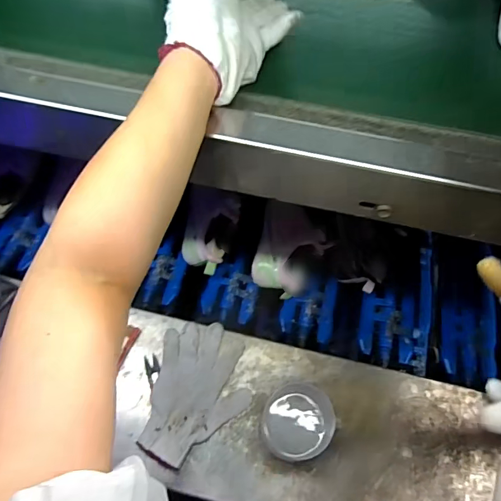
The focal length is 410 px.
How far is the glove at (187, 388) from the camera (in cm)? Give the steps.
Endpoints: (214, 323), (176, 470)
Real size: about 22.8 cm
Size in the image = sqrt((214 - 176)^2 + (470 - 323)^2) = 152 px
Depth = focal length * real size / size in the image = 410 * 22.8 / 152 = 61.5 cm
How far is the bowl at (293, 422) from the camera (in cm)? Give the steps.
Endpoints: (298, 382), (298, 461)
Real size: about 11.3 cm
Size in the image = 461 - 382 = 79 px
Depth = focal length * real size / size in the image = 410 * 11.3 / 79 = 58.6 cm
